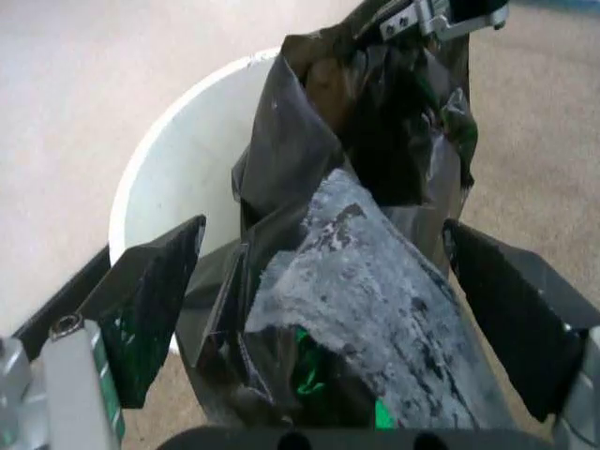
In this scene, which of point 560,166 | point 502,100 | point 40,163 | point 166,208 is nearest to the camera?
point 166,208

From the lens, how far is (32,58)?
1.280ft

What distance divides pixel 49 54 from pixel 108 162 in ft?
0.455

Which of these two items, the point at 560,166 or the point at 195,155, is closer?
the point at 195,155

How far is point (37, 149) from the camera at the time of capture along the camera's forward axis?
1.399 ft

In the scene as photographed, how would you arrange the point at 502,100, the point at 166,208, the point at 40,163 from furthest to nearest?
the point at 502,100 > the point at 40,163 > the point at 166,208

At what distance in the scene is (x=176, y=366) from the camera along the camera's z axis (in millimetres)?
476

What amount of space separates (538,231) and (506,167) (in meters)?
0.112

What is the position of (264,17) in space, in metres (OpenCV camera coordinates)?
(-0.071, -0.327, 0.624)

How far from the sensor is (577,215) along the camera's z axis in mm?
477

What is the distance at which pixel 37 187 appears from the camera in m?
0.442

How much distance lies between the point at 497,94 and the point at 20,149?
0.852m

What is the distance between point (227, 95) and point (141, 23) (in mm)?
250

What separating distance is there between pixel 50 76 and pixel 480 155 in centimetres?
70.2

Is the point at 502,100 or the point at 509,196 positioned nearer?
the point at 509,196

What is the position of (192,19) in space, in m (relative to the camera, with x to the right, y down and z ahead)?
(-0.185, -0.271, 0.519)

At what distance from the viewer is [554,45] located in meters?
0.689

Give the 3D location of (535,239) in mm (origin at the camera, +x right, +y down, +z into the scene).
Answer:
(369, 13, 470)

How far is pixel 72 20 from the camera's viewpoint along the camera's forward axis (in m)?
0.405

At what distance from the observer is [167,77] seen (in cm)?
52.4

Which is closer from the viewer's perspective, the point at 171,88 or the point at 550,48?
the point at 171,88

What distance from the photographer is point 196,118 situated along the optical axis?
1.059 ft

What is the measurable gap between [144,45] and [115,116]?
0.098m
